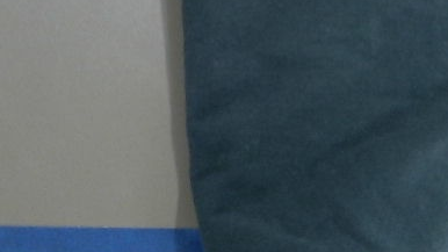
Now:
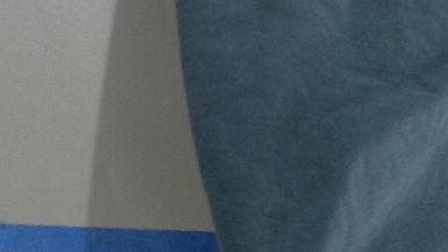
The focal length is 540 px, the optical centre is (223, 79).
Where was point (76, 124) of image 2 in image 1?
out of view
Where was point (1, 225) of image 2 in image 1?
out of view
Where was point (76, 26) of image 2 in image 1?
out of view
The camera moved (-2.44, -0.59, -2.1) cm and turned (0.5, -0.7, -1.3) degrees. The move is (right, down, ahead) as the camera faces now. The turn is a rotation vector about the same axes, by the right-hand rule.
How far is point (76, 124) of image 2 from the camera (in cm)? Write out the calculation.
In image 1: out of view, so can't triangulate
Depth ≈ 19.3 cm
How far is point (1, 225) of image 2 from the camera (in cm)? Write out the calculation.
In image 1: out of view, so can't triangulate
Depth ≈ 18.5 cm
